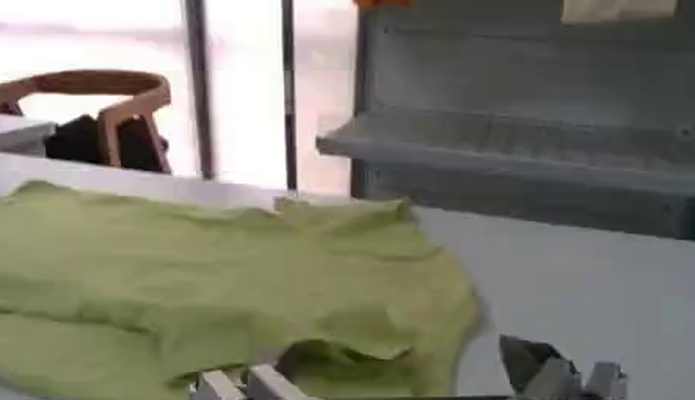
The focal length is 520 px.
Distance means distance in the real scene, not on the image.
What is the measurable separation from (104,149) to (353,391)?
4.824 ft

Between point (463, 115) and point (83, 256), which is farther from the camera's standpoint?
point (463, 115)

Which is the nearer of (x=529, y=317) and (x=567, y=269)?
(x=529, y=317)

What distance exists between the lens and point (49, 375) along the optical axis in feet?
0.989

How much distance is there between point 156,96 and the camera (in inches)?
67.74

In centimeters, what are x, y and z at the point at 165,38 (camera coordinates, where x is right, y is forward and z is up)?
(-64.3, 195.8, 57.0)

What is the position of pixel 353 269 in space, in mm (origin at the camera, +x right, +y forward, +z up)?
(6, 439, -59)

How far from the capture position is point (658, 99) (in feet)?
4.073

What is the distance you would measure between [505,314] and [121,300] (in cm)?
27.2

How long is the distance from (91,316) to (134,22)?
1.864 m

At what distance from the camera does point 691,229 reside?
4.100ft

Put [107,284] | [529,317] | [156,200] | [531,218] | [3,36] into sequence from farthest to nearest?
1. [3,36]
2. [531,218]
3. [156,200]
4. [107,284]
5. [529,317]

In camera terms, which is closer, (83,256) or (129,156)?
(83,256)

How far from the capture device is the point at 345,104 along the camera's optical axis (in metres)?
1.707

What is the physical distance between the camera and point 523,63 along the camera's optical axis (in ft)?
4.345

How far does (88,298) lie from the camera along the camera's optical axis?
0.377 meters

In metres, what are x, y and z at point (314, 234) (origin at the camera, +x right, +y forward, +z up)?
(-0.031, 0.506, -0.034)

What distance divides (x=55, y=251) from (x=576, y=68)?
4.003ft

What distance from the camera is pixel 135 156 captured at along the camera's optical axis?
1.759 metres

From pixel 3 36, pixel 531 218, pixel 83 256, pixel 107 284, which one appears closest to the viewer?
pixel 107 284

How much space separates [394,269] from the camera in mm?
439

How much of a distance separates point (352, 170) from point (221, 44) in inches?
27.81

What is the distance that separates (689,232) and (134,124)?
163.6cm
